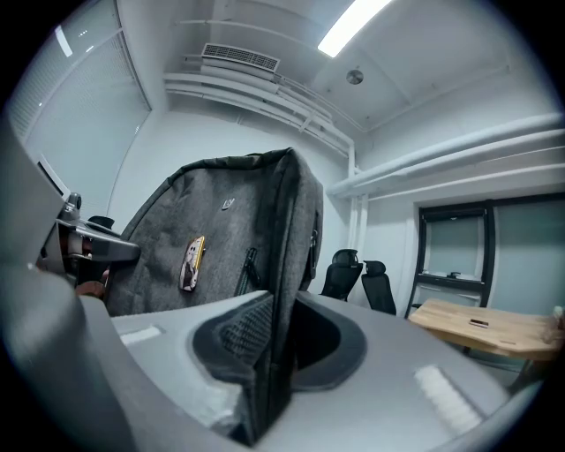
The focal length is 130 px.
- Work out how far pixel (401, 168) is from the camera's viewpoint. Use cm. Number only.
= 102.2
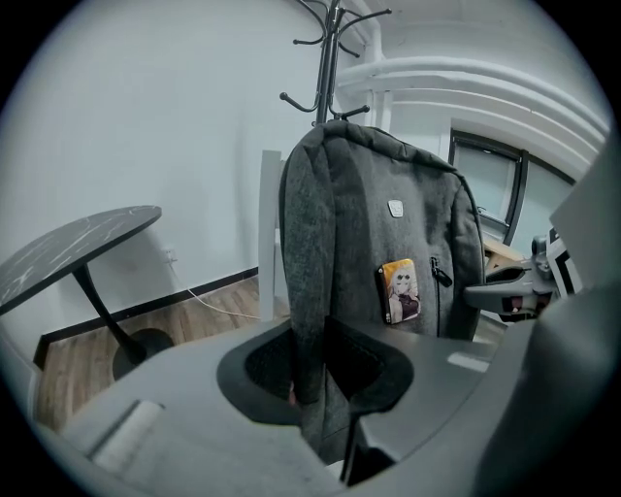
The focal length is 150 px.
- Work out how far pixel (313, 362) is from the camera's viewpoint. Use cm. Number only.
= 8.3
